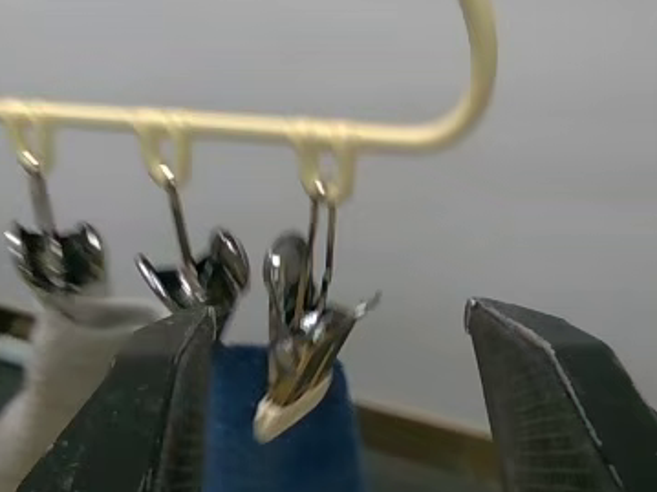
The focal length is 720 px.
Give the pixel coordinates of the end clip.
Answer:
(308,324)

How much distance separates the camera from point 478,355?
10.7 cm

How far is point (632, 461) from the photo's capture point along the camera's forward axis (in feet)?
0.222

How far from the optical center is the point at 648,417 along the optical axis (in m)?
0.072

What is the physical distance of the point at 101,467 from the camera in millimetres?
65

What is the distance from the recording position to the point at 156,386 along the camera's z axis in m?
0.075

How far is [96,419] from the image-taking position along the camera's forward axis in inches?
2.78

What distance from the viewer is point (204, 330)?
9.3 centimetres

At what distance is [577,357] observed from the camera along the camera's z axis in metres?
0.080

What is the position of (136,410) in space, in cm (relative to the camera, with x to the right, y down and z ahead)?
(-2.0, 1.7, 7.1)
